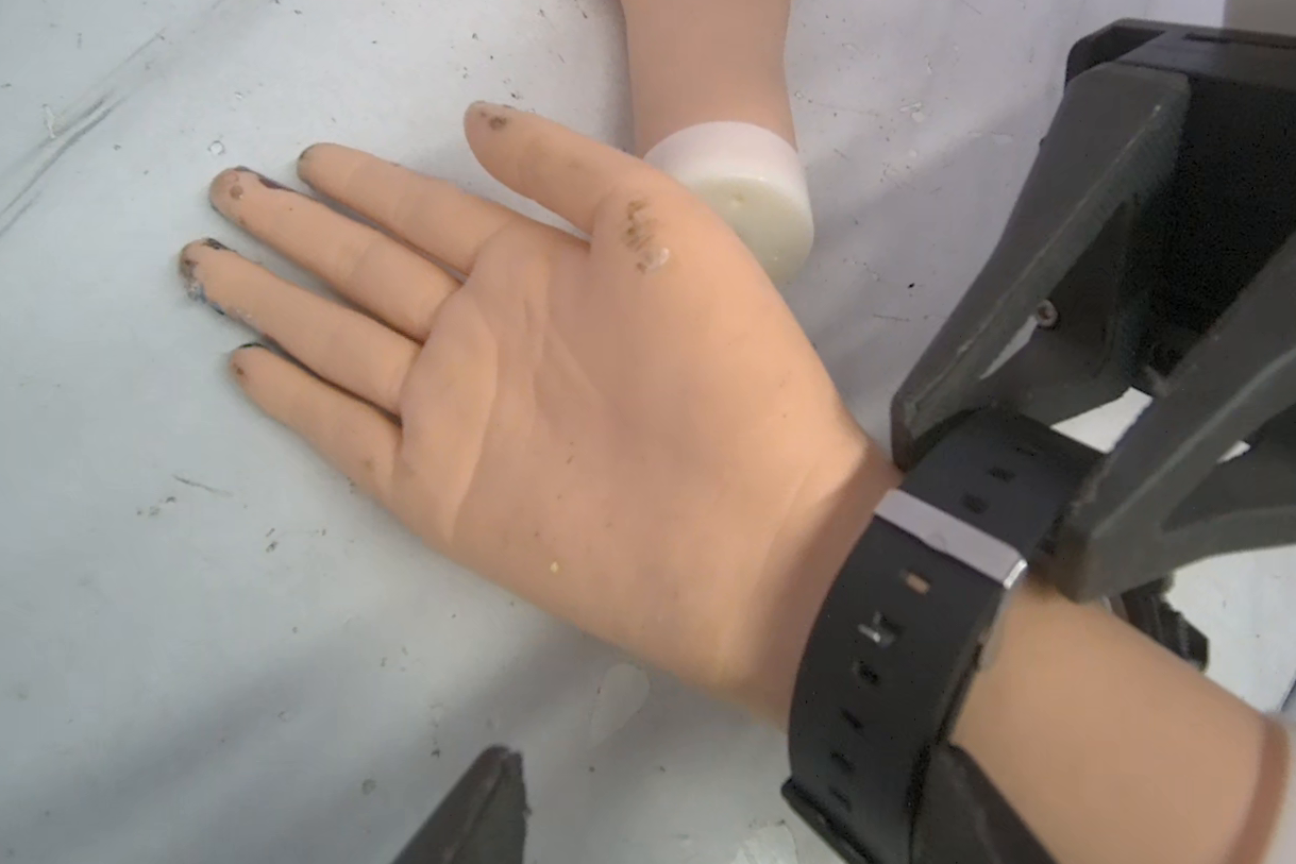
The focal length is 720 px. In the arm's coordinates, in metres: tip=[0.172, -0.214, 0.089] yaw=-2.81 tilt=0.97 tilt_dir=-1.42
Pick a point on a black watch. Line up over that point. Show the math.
Black watch: pixel (895, 658)
Where the gripper would land: (645, 786)
Error right in the picture ≈ 0.020 m
Error up in the picture ≈ 0.014 m
Picture right, in the arm's axes = (cos(yaw), sin(yaw)) = (cos(-2.81), sin(-2.81)) = (-0.946, -0.326)
Picture up, in the arm's axes = (-sin(yaw), cos(yaw)) = (0.326, -0.946)
Move = error right * picture right + error up * picture up = 0.020 * (-0.946, -0.326) + 0.014 * (0.326, -0.946) = (-0.014, -0.020) m
Target = tip + move = (0.172, -0.214) + (-0.014, -0.020) = (0.158, -0.234) m
Length of the move = sqrt((-0.014)^2 + (-0.020)^2) = 0.024 m
Lined up before moving (within 0.02 m)? 0.024 >= 0.02, so no
